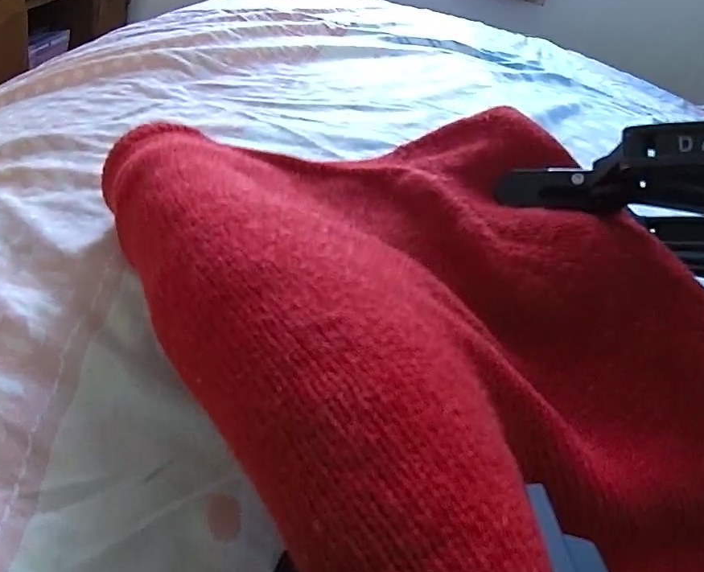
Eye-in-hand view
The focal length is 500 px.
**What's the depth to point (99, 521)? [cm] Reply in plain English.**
The camera sees point (99, 521) at a depth of 11.0 cm.

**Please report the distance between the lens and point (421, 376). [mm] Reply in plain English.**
Relative to the camera, point (421, 376) sits at a depth of 87 mm.

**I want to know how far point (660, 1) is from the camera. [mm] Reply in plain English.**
From the lens, point (660, 1) is about 1615 mm away.

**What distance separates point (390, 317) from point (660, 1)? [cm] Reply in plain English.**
Point (660, 1) lies at a distance from point (390, 317) of about 238.8 cm.

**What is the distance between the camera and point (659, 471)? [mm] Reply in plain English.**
The camera is separated from point (659, 471) by 107 mm.

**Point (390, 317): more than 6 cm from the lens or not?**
Yep.

